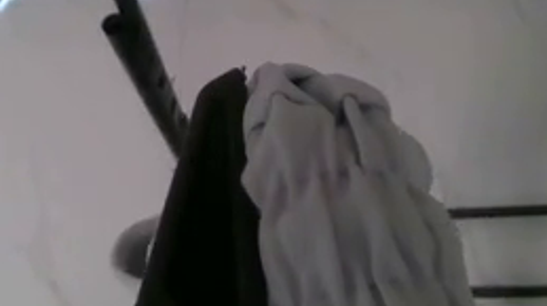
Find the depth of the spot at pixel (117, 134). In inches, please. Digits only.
56.4
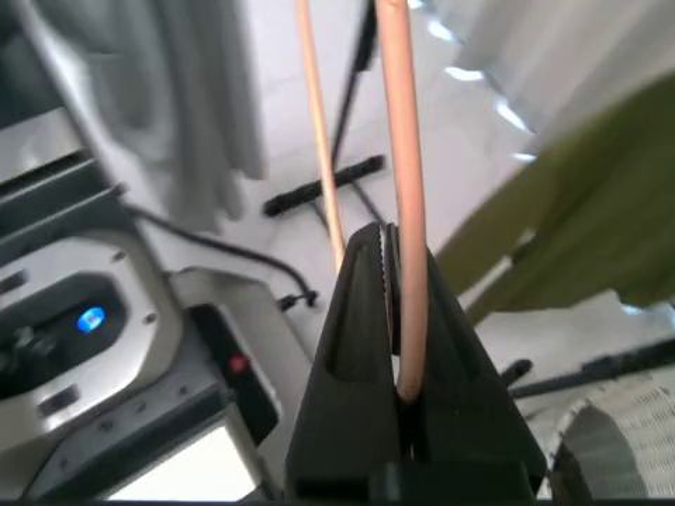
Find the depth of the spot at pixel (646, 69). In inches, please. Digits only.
44.5
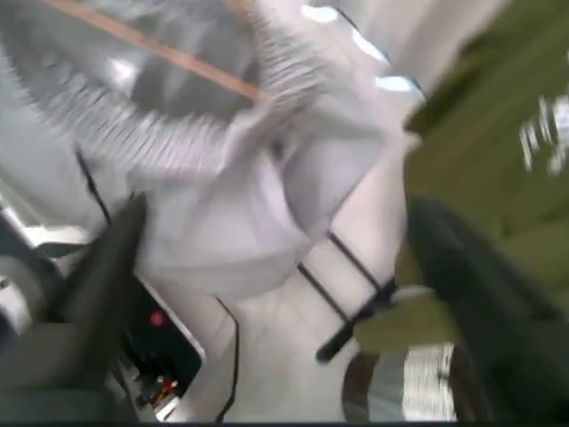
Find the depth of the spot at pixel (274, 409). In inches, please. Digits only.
40.0
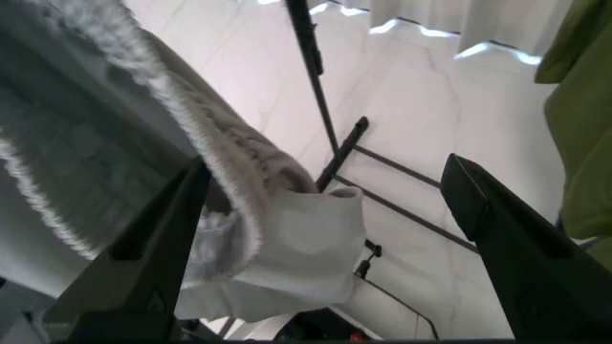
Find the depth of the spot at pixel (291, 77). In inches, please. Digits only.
56.5
